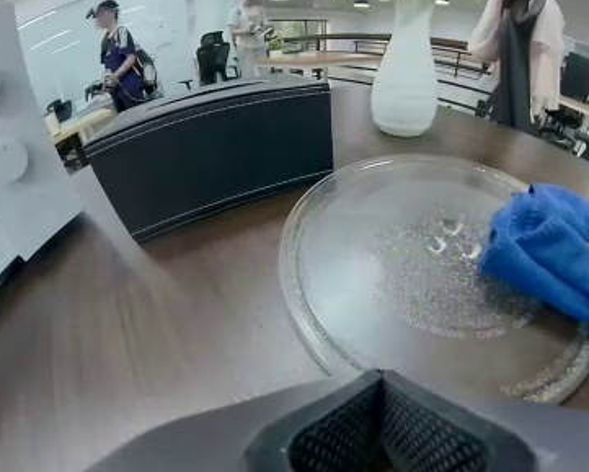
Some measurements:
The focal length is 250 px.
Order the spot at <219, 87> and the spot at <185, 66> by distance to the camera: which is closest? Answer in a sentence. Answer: Of the two, the spot at <219, 87> and the spot at <185, 66>, the one nearest the camera is the spot at <219, 87>.
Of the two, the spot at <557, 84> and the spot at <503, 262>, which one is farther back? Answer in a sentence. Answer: Between the spot at <557, 84> and the spot at <503, 262>, the more distant from the lens is the spot at <557, 84>.
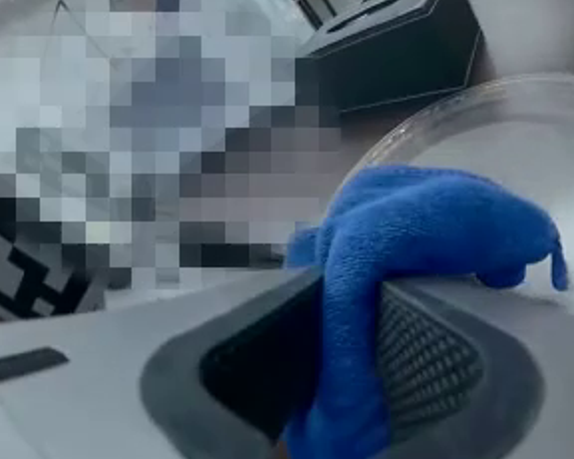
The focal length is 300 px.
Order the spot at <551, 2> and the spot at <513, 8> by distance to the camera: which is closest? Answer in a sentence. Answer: Of the two, the spot at <551, 2> and the spot at <513, 8>, the one nearest the camera is the spot at <551, 2>.
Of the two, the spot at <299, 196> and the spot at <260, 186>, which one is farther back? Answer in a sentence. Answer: Between the spot at <299, 196> and the spot at <260, 186>, the more distant from the lens is the spot at <260, 186>.
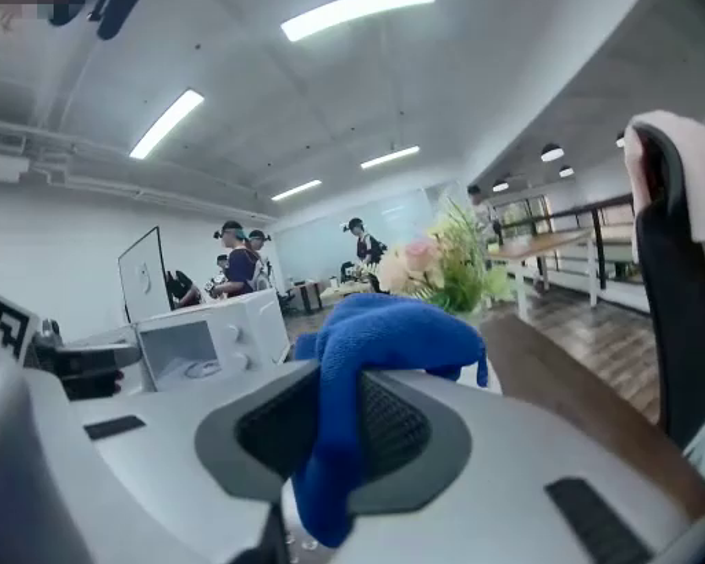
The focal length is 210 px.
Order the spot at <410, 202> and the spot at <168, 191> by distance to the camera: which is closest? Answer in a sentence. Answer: Of the two, the spot at <410, 202> and the spot at <168, 191>, the one nearest the camera is the spot at <168, 191>.
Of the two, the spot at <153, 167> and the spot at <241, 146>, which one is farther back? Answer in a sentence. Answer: Between the spot at <153, 167> and the spot at <241, 146>, the more distant from the lens is the spot at <241, 146>.
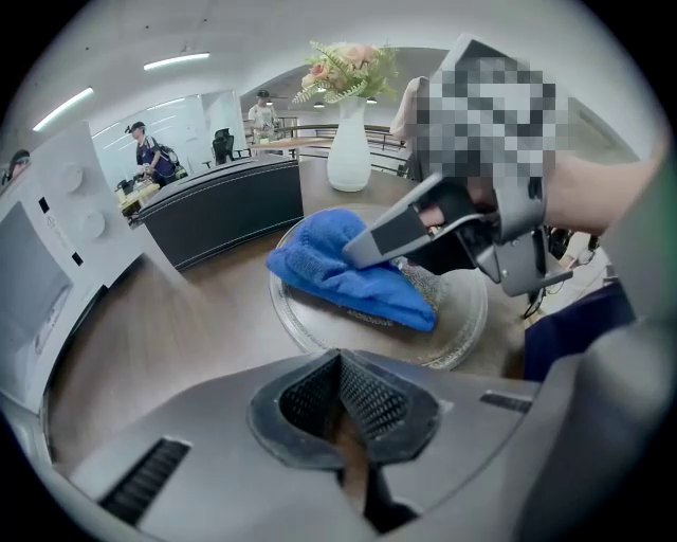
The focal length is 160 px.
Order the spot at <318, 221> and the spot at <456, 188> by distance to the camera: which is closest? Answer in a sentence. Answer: Of the two, the spot at <318, 221> and the spot at <456, 188>, the one nearest the camera is the spot at <456, 188>.
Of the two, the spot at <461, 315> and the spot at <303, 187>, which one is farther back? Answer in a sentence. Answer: Between the spot at <461, 315> and the spot at <303, 187>, the more distant from the lens is the spot at <303, 187>.
